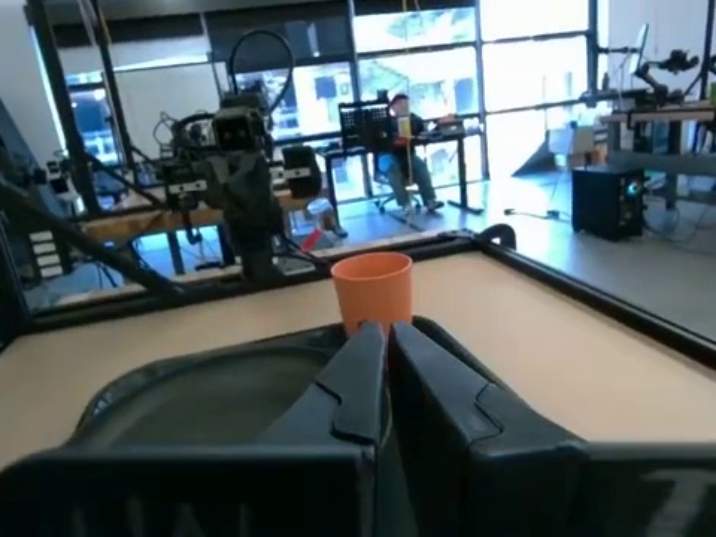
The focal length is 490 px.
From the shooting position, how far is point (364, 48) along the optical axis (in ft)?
14.098

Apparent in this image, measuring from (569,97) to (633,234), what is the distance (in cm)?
210.0

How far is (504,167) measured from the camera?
490.6cm

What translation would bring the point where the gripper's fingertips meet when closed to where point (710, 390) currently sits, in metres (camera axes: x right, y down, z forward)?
(0.296, 0.086, 0.310)

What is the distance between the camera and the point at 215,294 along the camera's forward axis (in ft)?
2.567

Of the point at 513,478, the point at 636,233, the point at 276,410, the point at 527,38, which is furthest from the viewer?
the point at 527,38

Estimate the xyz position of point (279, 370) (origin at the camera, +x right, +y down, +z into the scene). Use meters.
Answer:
(-0.082, 0.107, 0.504)

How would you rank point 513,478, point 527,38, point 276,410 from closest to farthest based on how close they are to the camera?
point 513,478 → point 276,410 → point 527,38

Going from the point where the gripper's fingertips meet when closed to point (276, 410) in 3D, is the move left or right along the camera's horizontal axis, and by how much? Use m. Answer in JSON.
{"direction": "left", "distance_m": 0.083}

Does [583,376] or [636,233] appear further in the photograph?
[636,233]

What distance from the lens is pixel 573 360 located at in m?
0.497

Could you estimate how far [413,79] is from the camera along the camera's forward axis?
14.699 feet

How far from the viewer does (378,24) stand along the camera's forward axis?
428.7cm

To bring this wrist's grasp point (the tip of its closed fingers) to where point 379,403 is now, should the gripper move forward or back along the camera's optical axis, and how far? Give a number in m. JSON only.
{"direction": "back", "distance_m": 0.040}

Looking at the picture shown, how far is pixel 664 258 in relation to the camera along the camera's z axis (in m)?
2.881

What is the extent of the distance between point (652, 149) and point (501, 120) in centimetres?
151.9

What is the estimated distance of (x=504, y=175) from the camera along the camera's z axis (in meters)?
4.924

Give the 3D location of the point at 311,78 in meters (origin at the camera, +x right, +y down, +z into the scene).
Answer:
(-0.409, -1.648, 4.185)

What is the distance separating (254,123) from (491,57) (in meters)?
4.612

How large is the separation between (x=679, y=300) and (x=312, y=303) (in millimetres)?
2332

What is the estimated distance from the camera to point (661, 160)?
3.390 m

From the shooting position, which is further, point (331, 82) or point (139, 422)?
point (331, 82)

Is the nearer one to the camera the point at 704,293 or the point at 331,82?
the point at 704,293

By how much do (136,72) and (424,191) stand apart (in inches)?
96.52

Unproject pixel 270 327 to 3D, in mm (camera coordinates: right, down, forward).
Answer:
(-119, 80, 655)

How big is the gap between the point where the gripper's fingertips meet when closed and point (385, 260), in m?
0.458

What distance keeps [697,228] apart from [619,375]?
3.544 m
